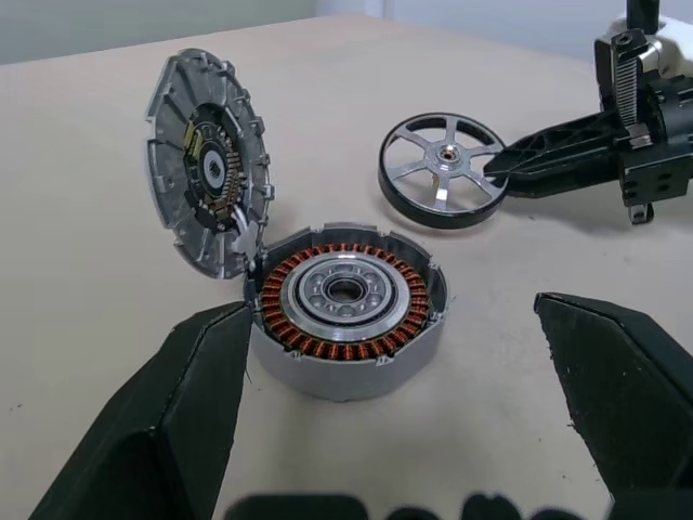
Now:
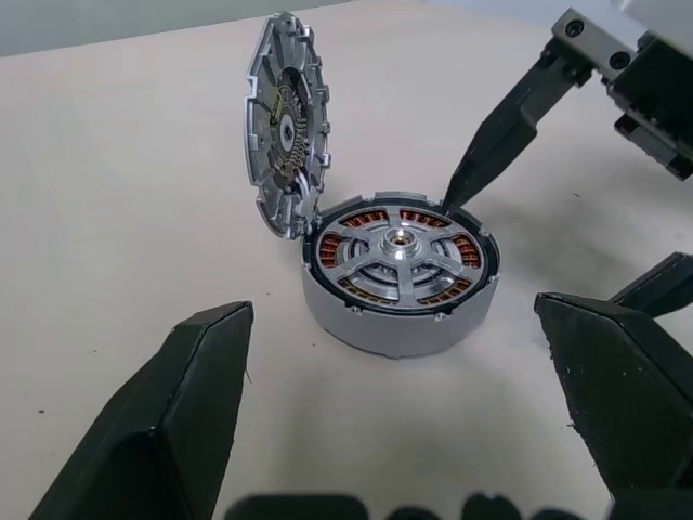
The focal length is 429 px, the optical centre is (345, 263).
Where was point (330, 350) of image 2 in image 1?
[280, 390]
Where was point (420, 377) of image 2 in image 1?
[374, 416]
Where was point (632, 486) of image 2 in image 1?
on the gripper
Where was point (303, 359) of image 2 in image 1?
[251, 401]
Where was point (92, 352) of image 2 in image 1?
[18, 405]
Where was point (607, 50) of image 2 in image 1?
moved
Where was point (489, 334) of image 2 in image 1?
[448, 364]
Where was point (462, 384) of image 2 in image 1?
[418, 421]
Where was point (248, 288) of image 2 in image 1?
hidden
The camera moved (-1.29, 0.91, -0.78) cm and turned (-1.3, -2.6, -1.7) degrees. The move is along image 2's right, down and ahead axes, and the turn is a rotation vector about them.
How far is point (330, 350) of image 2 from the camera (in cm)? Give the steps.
Same point in image 1: (280, 390)
Lens distortion: small
Without the rotation = (280, 390) rotated by (1.3, 2.6, 1.7) degrees = (297, 377)
Disparity in x = 297 − 330 = -33 px
Pixels from centre = 297 − 345 = -48 px
Depth = (focal length × move right − pixels from centre × move ahead) ÷ disparity = (429 × (-1.29) − (-48) × (-0.78)) ÷ (-33) = (-553.41 − 37.44) ÷ (-33) = -590.85 ÷ (-33) = 17.9 cm
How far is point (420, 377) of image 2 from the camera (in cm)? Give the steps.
Same point in image 1: (374, 416)
Lens distortion: small
Without the rotation = (374, 416) rotated by (1.3, 2.6, 1.7) degrees = (389, 407)
Disparity in x = 389 − 420 = -31 px
Pixels from centre = 389 − 345 = 44 px
Depth = (focal length × move right − pixels from centre × move ahead) ÷ disparity = (429 × (-1.29) − 44 × (-0.78)) ÷ (-31) = (-553.41 − (-34.32)) ÷ (-31) = -519.09 ÷ (-31) = 16.7 cm
